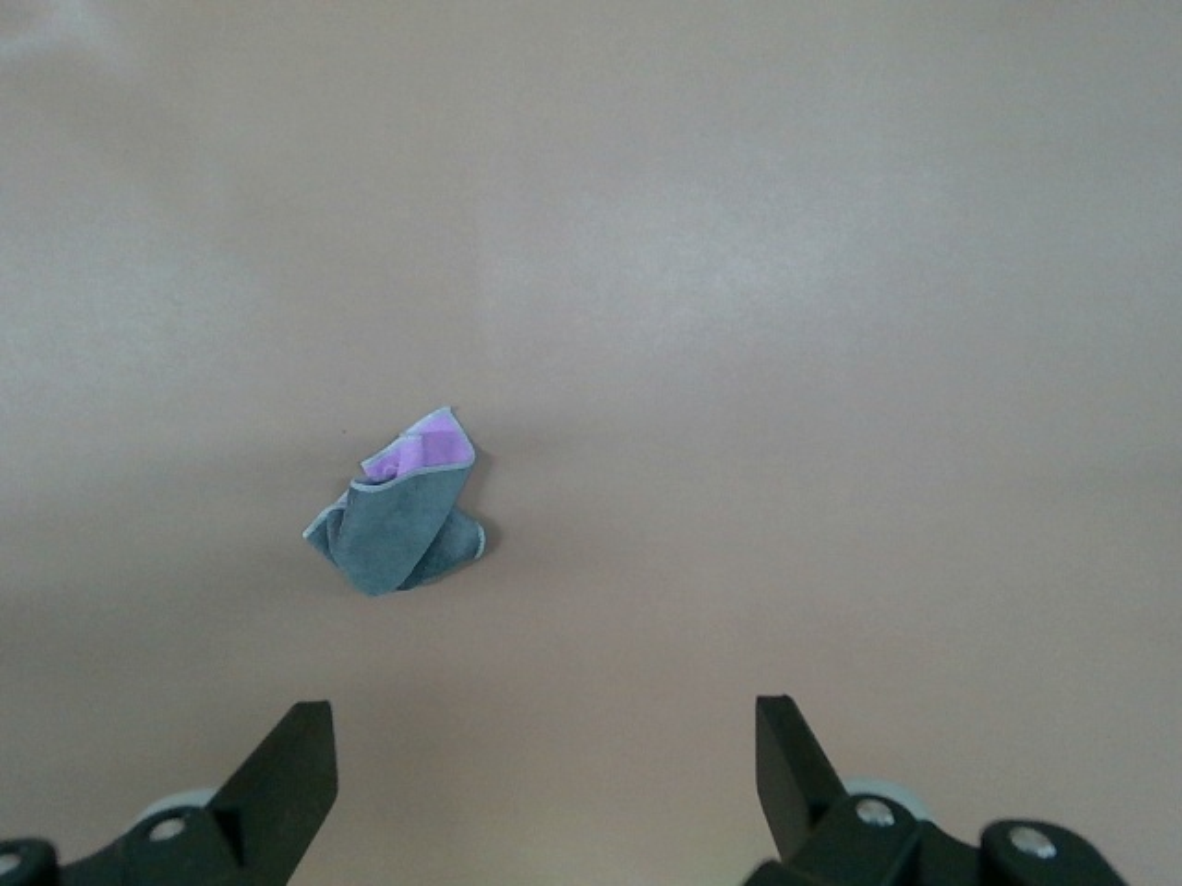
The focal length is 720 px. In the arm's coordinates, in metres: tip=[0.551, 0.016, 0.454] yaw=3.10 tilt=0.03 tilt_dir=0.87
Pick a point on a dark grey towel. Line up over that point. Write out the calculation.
Dark grey towel: pixel (396, 534)
Going straight down, the gripper lands at: (588, 441)
Error right in the picture ≈ -0.154 m
Error up in the picture ≈ -0.068 m
Picture right, in the arm's axes = (cos(yaw), sin(yaw)) = (cos(3.10), sin(3.10)) = (-0.999, 0.042)
Picture up, in the arm's axes = (-sin(yaw), cos(yaw)) = (-0.042, -0.999)
Move = error right * picture right + error up * picture up = -0.154 * (-0.999, 0.042) + (-0.068) * (-0.042, -0.999) = (0.157, 0.061) m
Target = tip + move = (0.551, 0.016) + (0.157, 0.061) = (0.708, 0.077) m
Distance to move = sqrt(0.157^2 + 0.061^2) = 0.168 m
Lined up before moving (within 0.02 m)? 0.168 >= 0.02, so no
